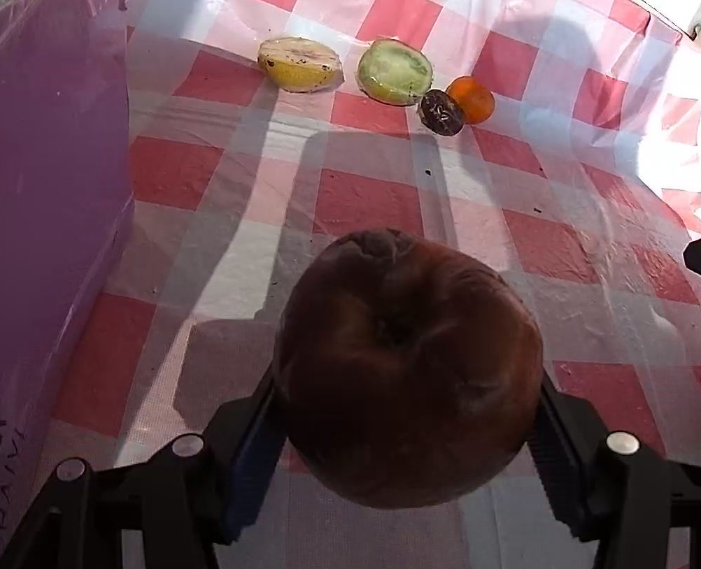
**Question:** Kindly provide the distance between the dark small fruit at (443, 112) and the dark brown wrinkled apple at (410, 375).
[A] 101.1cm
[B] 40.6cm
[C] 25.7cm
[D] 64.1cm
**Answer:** [C] 25.7cm

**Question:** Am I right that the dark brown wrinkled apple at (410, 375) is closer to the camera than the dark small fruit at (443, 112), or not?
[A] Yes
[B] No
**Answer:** [A] Yes

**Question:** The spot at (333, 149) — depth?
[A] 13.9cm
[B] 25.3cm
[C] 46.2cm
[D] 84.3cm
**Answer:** [B] 25.3cm

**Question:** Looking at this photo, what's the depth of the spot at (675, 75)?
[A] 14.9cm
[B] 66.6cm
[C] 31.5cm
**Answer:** [C] 31.5cm

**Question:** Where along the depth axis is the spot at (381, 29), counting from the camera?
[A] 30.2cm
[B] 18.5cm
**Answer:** [A] 30.2cm

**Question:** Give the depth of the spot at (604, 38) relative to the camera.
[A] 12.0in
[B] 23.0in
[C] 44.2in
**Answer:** [A] 12.0in

